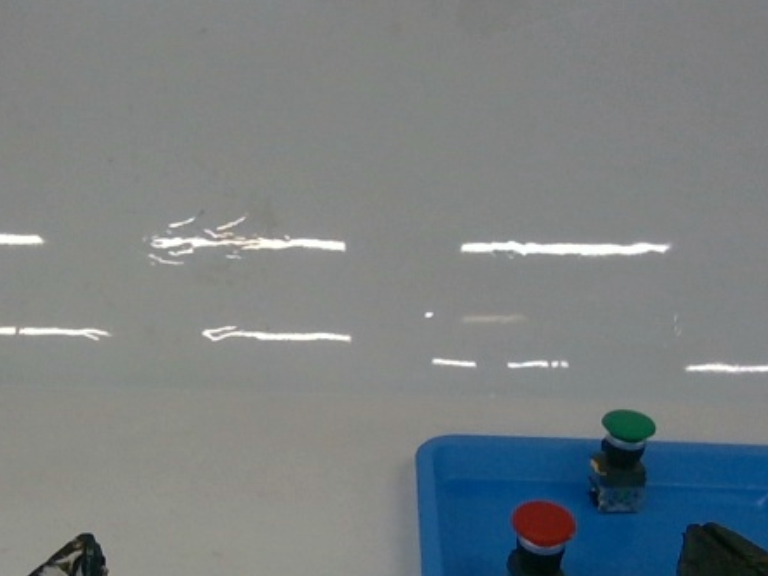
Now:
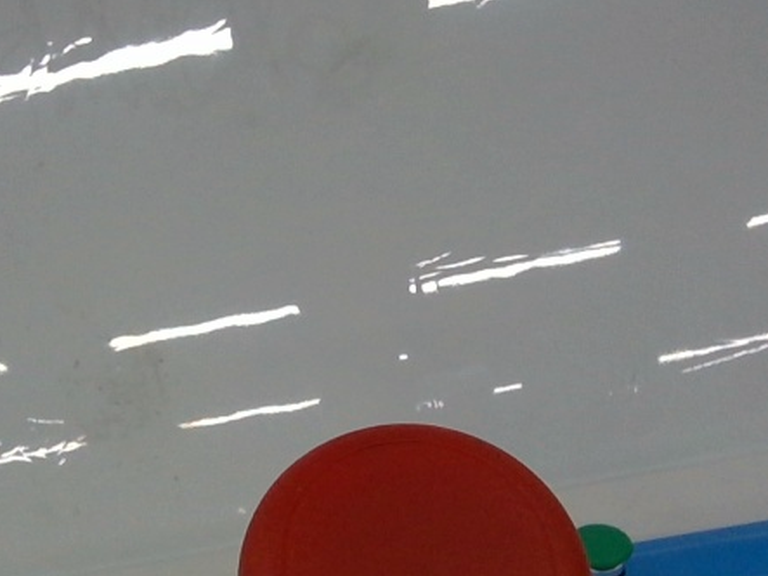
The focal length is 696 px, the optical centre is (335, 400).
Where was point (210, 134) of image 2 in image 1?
[358, 32]
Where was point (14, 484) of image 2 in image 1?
[128, 307]
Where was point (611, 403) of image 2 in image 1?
[652, 339]
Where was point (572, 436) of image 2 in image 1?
[613, 360]
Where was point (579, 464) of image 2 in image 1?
[613, 385]
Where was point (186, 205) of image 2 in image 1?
[324, 91]
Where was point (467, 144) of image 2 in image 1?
[580, 87]
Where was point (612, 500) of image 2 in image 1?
hidden
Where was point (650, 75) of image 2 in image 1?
[757, 56]
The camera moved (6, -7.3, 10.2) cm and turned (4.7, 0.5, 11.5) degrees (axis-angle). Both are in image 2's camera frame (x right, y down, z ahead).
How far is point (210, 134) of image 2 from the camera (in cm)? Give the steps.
In image 1: (358, 32)
Lens distortion: small
Corrected for the turn = (358, 32) rotated by (-4.7, -0.5, -11.5) degrees = (286, 105)
Parallax in x = 286 − 210 = 76 px
Pixels from centre = 286 − 335 = -49 px
Depth = (focal length × move right − pixels from centre × move ahead) ÷ parallax = (696 × 6 − (-49) × 10.2) ÷ 76 = (4176 − (-499.8)) ÷ 76 = 4675.8 ÷ 76 = 61.5 cm
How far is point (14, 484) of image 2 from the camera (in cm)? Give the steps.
In image 1: (128, 307)
Lens distortion: small
Corrected for the turn = (128, 307) rotated by (-4.7, -0.5, -11.5) degrees = (114, 408)
Parallax in x = 114 − 14 = 100 px
Pixels from centre = 114 − 335 = -221 px
Depth = (focal length × move right − pixels from centre × move ahead) ÷ parallax = (696 × 6 − (-221) × 10.2) ÷ 100 = (4176 − (-2254.2)) ÷ 100 = 6430.2 ÷ 100 = 64.3 cm
